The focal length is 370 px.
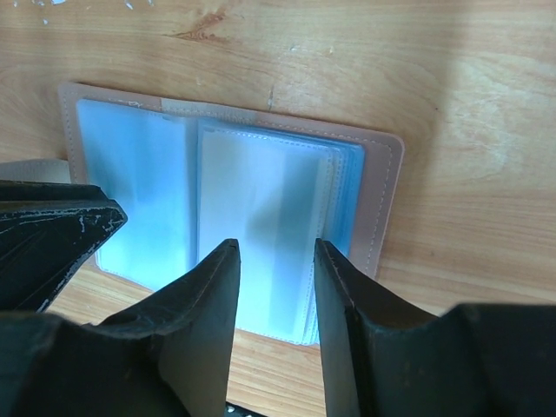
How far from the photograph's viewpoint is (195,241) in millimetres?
181

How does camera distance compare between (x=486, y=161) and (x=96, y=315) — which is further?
(x=96, y=315)

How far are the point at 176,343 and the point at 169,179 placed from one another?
12.1 centimetres

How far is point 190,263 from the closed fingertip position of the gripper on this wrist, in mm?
54

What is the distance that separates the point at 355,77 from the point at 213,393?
0.11 meters

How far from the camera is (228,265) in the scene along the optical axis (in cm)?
11.9

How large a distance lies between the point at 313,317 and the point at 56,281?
11.3cm

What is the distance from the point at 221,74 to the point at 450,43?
3.33 inches

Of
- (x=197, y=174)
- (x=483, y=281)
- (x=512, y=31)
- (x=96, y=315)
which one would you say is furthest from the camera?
(x=96, y=315)

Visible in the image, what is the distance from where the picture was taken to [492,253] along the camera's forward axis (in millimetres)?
140

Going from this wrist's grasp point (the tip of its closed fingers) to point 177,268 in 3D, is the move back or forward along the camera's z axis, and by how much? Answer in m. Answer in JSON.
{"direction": "forward", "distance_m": 0.042}

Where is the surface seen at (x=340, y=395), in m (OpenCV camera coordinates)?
(0.014, 0.043, 0.085)

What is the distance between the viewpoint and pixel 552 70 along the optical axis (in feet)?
0.38

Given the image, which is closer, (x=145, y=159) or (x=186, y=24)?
(x=186, y=24)

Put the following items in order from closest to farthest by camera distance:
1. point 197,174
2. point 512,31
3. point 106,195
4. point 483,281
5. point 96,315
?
point 512,31 → point 483,281 → point 197,174 → point 106,195 → point 96,315

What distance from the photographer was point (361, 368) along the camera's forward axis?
0.06m

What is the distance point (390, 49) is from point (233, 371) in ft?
0.59

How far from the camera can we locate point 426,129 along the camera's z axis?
0.13 metres

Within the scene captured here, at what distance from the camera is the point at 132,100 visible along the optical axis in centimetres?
16.9

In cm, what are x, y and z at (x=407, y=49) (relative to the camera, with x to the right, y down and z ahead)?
(4.4, -5.4, 12.6)

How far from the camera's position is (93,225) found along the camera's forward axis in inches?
6.34

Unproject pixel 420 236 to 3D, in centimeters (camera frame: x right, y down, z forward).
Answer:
(5.6, 1.1, 14.7)

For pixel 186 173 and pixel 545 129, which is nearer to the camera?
pixel 545 129

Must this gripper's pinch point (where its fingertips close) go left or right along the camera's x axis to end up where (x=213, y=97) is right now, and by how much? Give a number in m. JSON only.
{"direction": "left", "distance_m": 0.020}

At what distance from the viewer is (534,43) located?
11.4 centimetres

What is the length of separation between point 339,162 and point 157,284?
12.2 centimetres

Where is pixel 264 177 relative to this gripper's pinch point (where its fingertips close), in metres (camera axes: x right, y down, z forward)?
(0.001, -0.030, 0.007)
